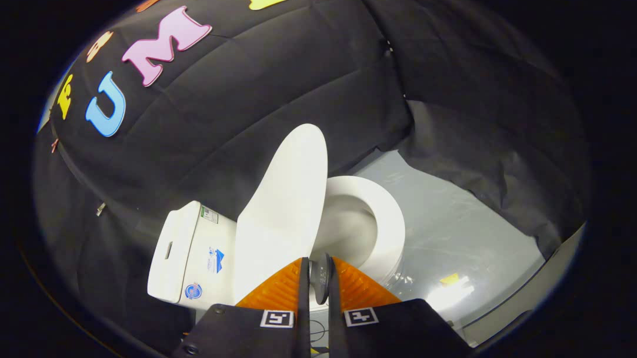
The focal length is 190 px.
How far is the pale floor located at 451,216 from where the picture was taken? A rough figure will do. 61 cm or so.
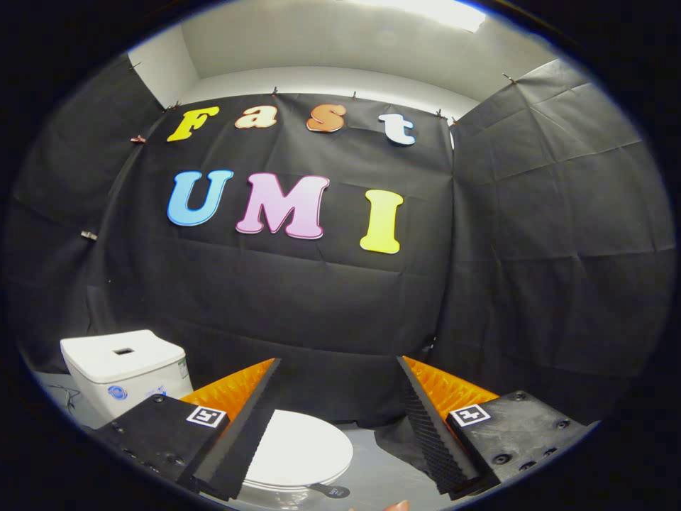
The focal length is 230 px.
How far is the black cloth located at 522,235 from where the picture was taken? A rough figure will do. 60 cm or so.
